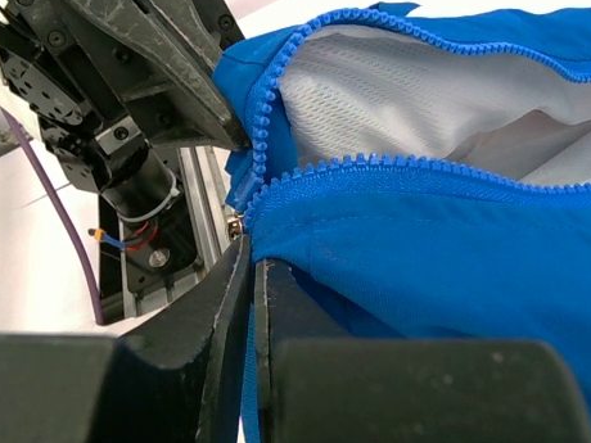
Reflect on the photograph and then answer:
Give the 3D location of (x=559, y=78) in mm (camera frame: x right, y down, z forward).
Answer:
(114, -61, 216)

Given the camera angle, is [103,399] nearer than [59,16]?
Yes

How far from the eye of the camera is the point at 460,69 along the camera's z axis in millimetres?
187

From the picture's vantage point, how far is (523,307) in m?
0.135

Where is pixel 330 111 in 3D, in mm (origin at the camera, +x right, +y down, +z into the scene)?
(11, -34, 155)

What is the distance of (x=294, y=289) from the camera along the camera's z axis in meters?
0.104

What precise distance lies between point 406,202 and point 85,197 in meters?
0.492

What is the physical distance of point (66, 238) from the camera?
0.518 meters

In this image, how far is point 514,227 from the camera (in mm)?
144

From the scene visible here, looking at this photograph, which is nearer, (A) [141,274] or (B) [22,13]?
(B) [22,13]

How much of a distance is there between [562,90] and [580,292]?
0.386ft

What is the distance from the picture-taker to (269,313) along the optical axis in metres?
0.090

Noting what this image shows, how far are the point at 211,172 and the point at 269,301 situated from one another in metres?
0.420

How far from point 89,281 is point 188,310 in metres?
0.392

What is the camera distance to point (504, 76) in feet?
0.658

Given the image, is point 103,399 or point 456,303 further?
point 456,303

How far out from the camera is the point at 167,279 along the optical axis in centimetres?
42.4

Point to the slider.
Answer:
[238, 224]
